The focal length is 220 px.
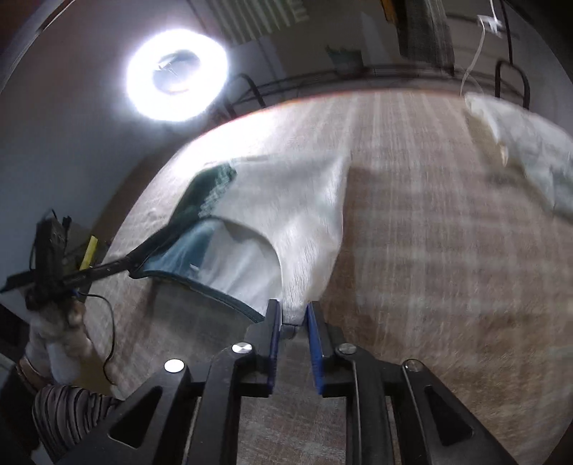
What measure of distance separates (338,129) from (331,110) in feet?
0.298

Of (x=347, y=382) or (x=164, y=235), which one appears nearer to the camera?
(x=347, y=382)

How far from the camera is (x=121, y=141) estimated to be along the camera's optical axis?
5.802 feet

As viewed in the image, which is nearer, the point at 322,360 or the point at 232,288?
the point at 322,360

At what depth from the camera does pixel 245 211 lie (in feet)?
0.684

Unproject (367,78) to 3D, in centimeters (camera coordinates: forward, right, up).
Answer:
(68.4, 33.6, 72.2)

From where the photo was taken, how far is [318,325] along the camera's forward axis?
9.1 cm

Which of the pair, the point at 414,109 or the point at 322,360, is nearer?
the point at 322,360

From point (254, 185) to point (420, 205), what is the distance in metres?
0.170

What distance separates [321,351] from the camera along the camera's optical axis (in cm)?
7.4

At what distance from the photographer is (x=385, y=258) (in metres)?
0.162

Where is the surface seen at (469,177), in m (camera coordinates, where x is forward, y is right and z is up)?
(0.166, 0.194, 0.076)

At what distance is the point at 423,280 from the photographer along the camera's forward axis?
0.141 m

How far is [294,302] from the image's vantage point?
12.0 centimetres

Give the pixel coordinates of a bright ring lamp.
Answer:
[177, 75]

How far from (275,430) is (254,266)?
130 millimetres

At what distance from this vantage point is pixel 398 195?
7.46 inches

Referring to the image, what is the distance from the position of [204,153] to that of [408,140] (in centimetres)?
42.5
